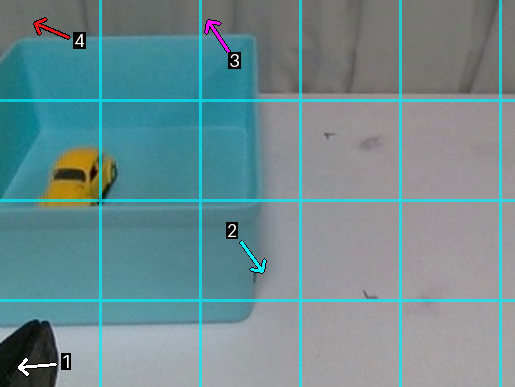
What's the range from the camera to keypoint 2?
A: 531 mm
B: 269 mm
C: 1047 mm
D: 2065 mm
A
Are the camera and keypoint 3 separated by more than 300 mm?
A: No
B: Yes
B
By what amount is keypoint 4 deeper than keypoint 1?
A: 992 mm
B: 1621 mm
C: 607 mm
C
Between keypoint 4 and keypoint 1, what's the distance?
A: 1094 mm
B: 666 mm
B
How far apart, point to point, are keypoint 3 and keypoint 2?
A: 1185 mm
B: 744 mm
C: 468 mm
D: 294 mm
D
